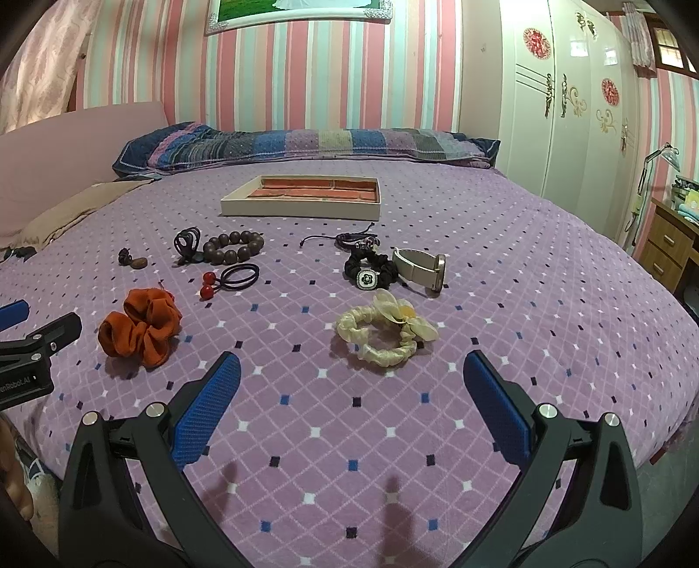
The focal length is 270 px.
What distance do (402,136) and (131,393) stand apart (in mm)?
1447

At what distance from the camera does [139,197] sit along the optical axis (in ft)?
2.48

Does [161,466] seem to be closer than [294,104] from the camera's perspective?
Yes

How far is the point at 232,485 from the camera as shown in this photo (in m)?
0.13

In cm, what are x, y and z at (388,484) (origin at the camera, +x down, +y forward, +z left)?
(13.6, 13.9, -2.6)

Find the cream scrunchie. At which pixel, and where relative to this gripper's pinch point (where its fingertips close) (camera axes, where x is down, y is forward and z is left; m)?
(385, 334), offset (0.014, 0.108, -0.031)

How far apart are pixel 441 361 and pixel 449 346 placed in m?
0.02

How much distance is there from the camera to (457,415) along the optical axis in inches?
6.93

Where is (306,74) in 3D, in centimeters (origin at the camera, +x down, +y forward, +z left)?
(-141.9, 146.9, 29.4)

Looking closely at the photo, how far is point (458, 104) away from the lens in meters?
1.58

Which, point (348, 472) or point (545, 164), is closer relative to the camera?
point (348, 472)

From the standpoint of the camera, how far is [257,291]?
0.957 ft

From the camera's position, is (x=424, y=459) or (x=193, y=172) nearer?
(x=424, y=459)

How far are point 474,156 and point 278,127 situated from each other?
132.8 centimetres

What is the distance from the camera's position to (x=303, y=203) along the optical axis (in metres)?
0.50

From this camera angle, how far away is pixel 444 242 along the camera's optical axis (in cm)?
42.1

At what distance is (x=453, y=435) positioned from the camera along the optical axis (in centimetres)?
16.4

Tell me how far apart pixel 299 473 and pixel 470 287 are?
0.27 metres
